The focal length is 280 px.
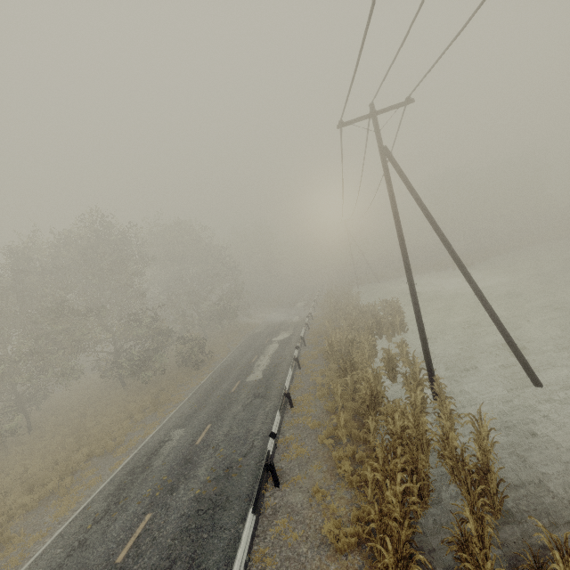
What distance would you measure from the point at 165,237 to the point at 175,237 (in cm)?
168

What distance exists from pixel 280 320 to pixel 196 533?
29748 millimetres

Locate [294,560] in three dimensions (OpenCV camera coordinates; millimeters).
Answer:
(230, 6774, 7004)

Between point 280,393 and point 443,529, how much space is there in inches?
394

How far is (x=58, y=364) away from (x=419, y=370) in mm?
24108

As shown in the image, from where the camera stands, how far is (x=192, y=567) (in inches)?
287

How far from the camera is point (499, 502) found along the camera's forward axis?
22.6 feet

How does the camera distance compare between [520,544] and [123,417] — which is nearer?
[520,544]

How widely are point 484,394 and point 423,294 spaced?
946 inches

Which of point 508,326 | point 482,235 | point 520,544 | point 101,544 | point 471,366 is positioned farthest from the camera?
point 482,235

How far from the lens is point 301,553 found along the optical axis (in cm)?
713

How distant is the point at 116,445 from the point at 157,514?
8133 millimetres

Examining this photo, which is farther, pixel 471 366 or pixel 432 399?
pixel 471 366

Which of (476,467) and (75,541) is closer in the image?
(476,467)

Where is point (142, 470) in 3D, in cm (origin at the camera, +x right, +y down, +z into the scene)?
(-609, 791, 1213)

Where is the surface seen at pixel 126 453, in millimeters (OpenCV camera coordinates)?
(-7982, 8522, 14391)

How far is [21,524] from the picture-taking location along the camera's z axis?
11.2m

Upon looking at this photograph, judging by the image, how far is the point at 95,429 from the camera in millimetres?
17734

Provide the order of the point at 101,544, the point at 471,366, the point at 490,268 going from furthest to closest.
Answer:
the point at 490,268, the point at 471,366, the point at 101,544

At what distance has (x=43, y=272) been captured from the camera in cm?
2169
